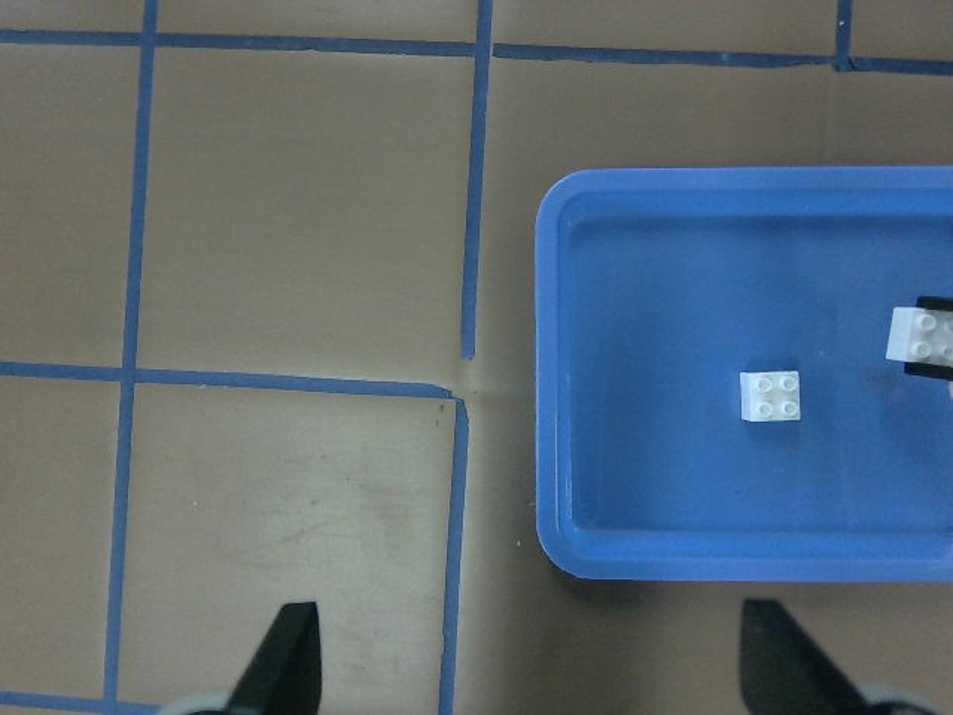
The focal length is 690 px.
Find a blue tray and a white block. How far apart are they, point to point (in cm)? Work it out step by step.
Blue tray: at (682, 279), depth ≈ 47.7 cm
White block: at (769, 393), depth ≈ 45.3 cm
Difference across the image ≈ 9.2 cm
Depth difference = 47.7 − 45.3 = 2.4 cm
Total distance = √(difference across the image² + depth difference²) = √(9.2² + 2.4²) = 9.5 cm
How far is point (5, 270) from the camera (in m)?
0.500
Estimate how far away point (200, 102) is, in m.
0.495
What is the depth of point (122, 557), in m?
0.493
